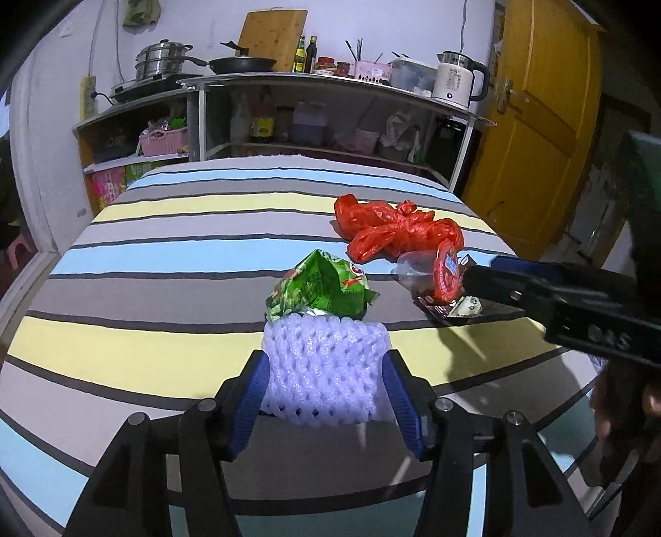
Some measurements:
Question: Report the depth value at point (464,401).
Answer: ~131 mm.

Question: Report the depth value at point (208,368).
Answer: ~127 mm.

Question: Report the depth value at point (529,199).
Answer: ~959 mm.

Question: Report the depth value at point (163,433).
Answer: ~61 mm.

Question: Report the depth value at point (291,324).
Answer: ~121 mm.

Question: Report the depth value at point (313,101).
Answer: ~967 mm.

